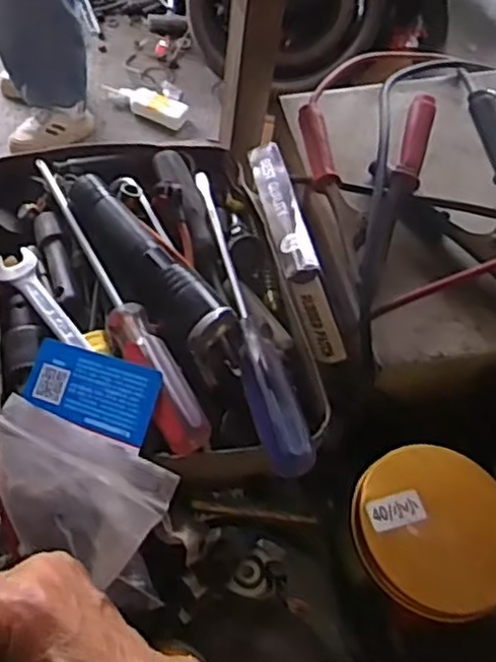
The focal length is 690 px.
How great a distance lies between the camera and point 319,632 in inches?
16.53

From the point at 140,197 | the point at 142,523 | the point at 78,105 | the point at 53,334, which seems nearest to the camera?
the point at 142,523

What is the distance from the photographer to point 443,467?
0.410m

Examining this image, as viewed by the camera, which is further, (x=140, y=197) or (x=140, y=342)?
(x=140, y=197)

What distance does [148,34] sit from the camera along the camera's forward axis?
7.358ft

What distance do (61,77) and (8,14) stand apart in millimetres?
228

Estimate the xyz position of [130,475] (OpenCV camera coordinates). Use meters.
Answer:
(-0.057, 0.067, 0.335)

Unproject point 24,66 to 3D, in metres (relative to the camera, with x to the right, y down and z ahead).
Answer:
(-0.575, -0.680, 1.669)

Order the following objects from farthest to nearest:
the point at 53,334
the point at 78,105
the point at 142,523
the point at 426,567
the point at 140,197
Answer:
the point at 78,105 > the point at 140,197 > the point at 53,334 > the point at 426,567 > the point at 142,523

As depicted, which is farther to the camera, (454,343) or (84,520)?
(454,343)

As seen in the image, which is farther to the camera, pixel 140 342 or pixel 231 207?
pixel 231 207

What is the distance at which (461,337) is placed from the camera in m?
0.441

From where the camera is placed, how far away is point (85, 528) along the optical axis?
358mm

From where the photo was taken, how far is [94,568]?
352 millimetres

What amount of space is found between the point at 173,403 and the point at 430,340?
163 millimetres

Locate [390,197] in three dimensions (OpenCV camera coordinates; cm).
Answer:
(8.7, -8.4, 43.9)

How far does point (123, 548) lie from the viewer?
0.341 m

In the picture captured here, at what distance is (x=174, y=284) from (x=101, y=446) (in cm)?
11.9

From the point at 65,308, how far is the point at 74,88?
151.1cm

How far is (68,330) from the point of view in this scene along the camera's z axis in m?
0.426

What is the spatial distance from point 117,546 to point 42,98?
1690 millimetres

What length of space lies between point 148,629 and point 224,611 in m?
0.050

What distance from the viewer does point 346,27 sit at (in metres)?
2.117
